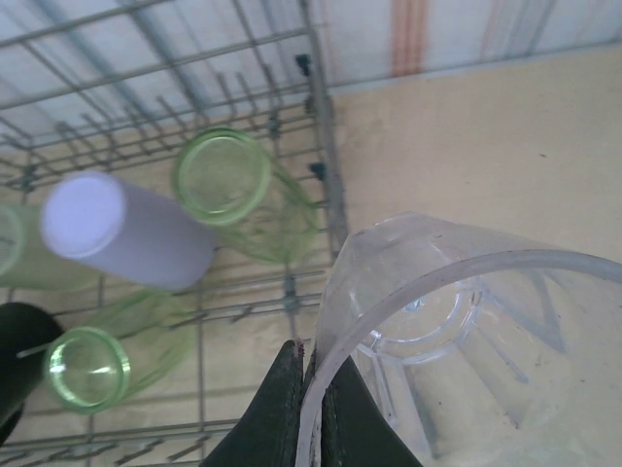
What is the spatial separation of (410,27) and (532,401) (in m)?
0.39

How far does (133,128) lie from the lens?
50.0 cm

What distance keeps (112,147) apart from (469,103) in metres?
0.43

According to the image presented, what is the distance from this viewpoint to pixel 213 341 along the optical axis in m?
0.38

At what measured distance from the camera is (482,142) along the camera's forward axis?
15.66 inches

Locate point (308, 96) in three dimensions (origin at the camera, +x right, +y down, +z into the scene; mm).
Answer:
(0, -156, 444)

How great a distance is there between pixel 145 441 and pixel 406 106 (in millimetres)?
438

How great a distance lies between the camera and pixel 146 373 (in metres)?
0.30

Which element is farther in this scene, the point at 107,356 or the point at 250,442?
the point at 107,356

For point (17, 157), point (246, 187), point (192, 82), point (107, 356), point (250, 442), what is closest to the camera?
point (250, 442)

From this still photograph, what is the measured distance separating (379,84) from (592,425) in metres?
0.40

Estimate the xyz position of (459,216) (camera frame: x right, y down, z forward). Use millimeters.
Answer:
(149, -15, 378)

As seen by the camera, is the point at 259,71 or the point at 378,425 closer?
the point at 378,425

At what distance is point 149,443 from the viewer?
36.4cm

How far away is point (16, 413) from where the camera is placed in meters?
0.37

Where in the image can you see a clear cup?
(447,321)

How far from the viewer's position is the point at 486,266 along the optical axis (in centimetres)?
7.3

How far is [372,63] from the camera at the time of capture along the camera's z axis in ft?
1.48
